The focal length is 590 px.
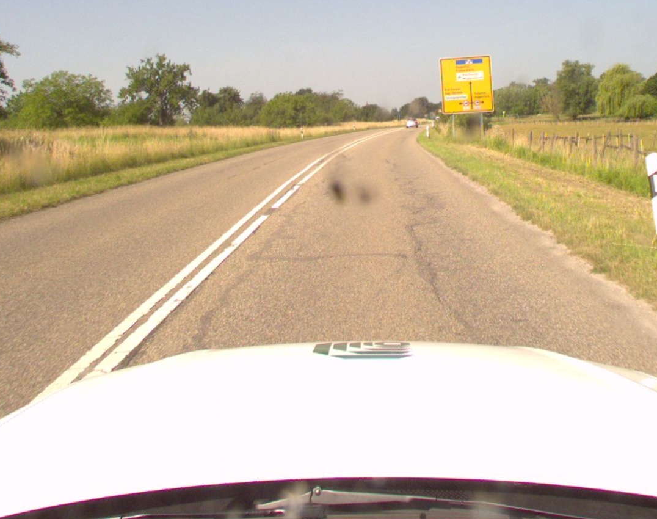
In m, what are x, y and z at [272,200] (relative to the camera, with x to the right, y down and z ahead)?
(-1.03, -1.10, 11.26)

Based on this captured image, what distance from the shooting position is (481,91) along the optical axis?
114 ft

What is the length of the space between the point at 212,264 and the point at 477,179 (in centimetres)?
802

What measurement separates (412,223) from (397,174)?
7321mm

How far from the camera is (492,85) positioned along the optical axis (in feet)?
113

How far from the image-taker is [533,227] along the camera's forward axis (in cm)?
788

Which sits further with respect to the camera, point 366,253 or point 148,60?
point 148,60

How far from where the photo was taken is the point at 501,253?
21.6 feet

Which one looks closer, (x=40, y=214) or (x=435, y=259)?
(x=435, y=259)

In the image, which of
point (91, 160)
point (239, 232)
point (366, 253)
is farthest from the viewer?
point (91, 160)

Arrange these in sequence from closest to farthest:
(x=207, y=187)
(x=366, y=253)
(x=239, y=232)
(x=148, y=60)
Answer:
1. (x=366, y=253)
2. (x=239, y=232)
3. (x=207, y=187)
4. (x=148, y=60)

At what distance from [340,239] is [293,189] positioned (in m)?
5.55

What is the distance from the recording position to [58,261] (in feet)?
22.6

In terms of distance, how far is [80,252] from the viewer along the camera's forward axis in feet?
24.2

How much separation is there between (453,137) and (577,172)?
20.6 metres

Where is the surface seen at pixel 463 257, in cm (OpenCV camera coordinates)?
(149, -4, 663)

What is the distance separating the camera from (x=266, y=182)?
47.9 feet

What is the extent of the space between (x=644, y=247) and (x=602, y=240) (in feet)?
1.74

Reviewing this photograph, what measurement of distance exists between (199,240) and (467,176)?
27.0 feet

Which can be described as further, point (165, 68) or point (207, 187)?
point (165, 68)

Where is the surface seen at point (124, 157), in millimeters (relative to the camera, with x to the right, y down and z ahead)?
(-6692, -3330, 19618)

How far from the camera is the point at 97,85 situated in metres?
69.3

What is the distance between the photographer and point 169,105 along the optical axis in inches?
2688
